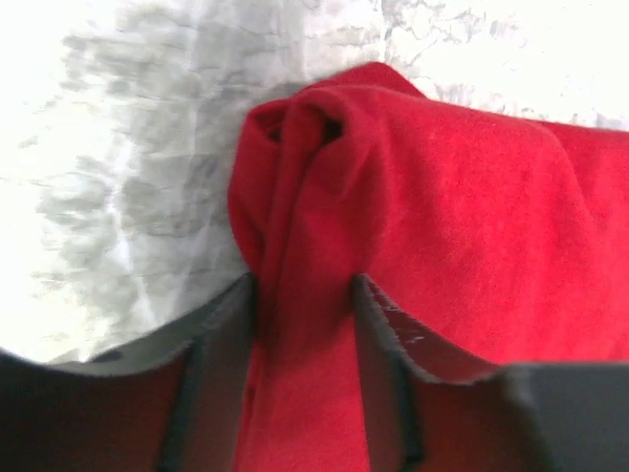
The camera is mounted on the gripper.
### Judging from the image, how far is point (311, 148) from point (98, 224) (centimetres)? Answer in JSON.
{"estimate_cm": 6.8}

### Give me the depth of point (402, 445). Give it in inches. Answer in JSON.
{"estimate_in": 2.4}

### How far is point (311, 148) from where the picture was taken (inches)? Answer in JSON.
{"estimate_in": 4.4}

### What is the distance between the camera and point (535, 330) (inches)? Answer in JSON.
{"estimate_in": 7.8}

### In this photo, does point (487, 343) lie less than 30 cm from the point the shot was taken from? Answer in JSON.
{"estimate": true}

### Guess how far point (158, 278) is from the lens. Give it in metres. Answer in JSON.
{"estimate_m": 0.138}

